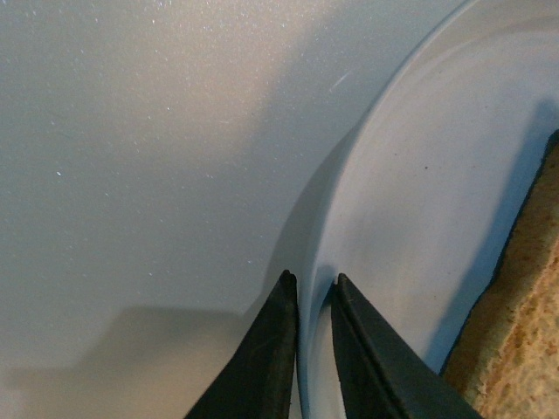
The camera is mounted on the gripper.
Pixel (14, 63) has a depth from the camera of 0.084 m.
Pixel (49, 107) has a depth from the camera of 0.087 m.
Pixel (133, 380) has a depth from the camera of 0.102 m.
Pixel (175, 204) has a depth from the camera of 0.097 m.
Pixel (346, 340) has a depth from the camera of 0.081 m.
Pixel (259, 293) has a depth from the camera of 0.104 m.
